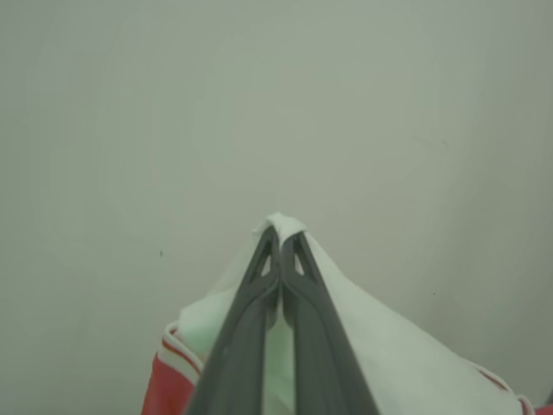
Input: Tell me the distance between the plain pale wall located at column 57, row 112 and the spot at pixel column 91, row 96. In m, please. Roughly is fine. Leave out the unit.
Output: 0.04
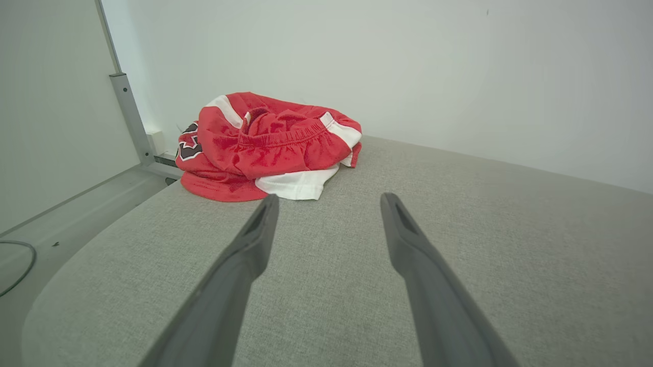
Input: Tell me the distance between the metal post located at column 129, row 120 and the garment located at column 266, row 146. In m, please. Roughly is fine. Leave out the unit.
Output: 0.77
